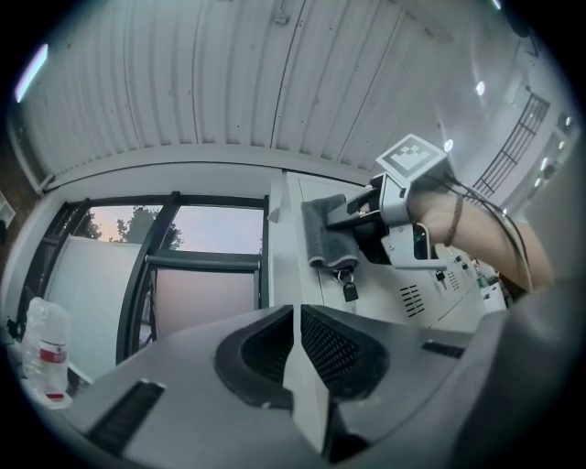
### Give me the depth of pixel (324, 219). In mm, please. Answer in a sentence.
Seen from the camera, pixel (324, 219) lies at a depth of 239mm.

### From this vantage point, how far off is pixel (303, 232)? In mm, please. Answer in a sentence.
The distance between the lens and pixel (303, 232) is 264mm.

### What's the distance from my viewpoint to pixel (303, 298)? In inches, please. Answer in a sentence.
Pixel (303, 298) is at a depth of 7.5in.

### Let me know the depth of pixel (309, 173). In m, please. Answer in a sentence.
Pixel (309, 173) is at a depth of 1.335m.

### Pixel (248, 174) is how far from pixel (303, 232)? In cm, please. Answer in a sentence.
As the crow flies, pixel (303, 232) to pixel (248, 174) is 114.6cm.

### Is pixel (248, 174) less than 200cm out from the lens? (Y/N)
Y.

